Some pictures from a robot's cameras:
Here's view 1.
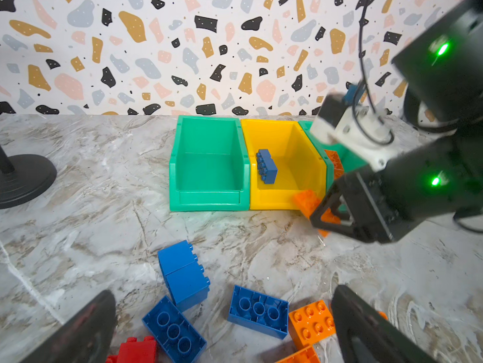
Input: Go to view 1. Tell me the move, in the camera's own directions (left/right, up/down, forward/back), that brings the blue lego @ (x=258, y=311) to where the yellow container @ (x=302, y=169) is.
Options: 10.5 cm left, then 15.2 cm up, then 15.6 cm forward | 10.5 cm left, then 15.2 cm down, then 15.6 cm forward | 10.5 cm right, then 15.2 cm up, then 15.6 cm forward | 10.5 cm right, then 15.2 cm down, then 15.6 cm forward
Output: 10.5 cm right, then 15.2 cm up, then 15.6 cm forward
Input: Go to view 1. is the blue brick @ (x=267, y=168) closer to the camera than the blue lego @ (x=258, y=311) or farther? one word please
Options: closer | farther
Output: farther
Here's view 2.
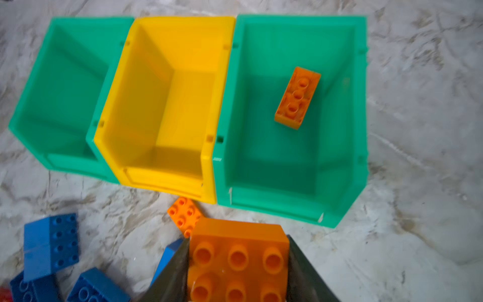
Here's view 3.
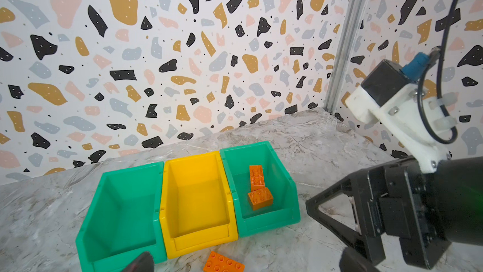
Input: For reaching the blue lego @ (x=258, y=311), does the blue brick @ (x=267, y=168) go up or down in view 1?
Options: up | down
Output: down
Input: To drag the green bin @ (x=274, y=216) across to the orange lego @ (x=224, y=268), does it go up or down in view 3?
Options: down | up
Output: down
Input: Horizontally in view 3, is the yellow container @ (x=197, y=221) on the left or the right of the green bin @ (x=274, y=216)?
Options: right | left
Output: left
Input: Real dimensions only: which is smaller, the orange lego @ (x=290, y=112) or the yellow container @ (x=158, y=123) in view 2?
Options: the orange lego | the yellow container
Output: the orange lego
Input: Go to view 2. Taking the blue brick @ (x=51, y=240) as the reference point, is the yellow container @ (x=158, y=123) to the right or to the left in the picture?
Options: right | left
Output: right
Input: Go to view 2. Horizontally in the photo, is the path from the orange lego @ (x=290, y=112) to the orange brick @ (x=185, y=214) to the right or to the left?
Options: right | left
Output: left
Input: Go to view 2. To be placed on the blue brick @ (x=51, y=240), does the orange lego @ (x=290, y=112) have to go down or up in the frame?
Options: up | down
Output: down
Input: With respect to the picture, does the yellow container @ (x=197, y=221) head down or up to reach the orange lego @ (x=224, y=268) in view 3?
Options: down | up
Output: down
